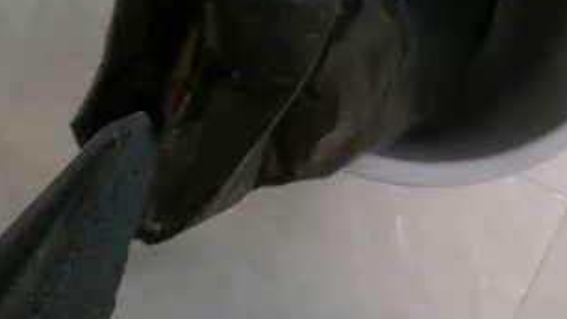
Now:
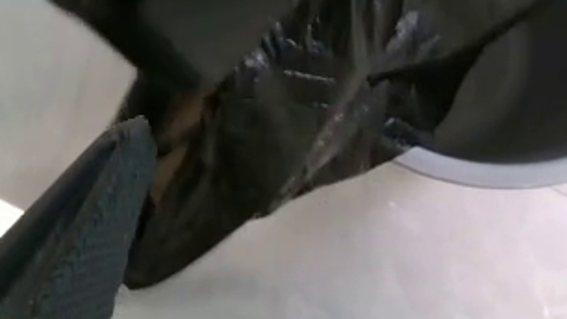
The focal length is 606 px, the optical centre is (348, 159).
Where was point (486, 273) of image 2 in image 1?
[426, 243]
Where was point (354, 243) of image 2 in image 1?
[297, 213]
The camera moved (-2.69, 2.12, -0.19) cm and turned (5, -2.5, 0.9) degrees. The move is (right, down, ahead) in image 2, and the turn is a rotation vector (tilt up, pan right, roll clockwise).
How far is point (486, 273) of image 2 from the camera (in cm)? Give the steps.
Same point in image 1: (426, 243)
Lens distortion: small
Without the rotation = (426, 243) rotated by (-5, 2.5, -0.9) degrees = (456, 297)
Parallax in x = 456 - 486 = -30 px
Pixels from centre = 456 - 348 = 108 px
Depth = (focal length × move right - pixels from centre × move ahead) / parallax = (606 × (-2.69) - 108 × (-0.19)) / (-30) = (-1630.14 - (-20.52)) / (-30) = -1609.62 / (-30) = 53.7 cm
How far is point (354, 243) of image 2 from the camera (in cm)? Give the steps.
Same point in image 1: (297, 213)
Lens distortion: small
Without the rotation = (297, 213) rotated by (-5, 2.5, -0.9) degrees = (324, 267)
Parallax in x = 324 - 354 = -30 px
Pixels from centre = 324 - 348 = -24 px
Depth = (focal length × move right - pixels from centre × move ahead) / parallax = (606 × (-2.69) - (-24) × (-0.19)) / (-30) = (-1630.14 - 4.56) / (-30) = -1634.7 / (-30) = 54.5 cm
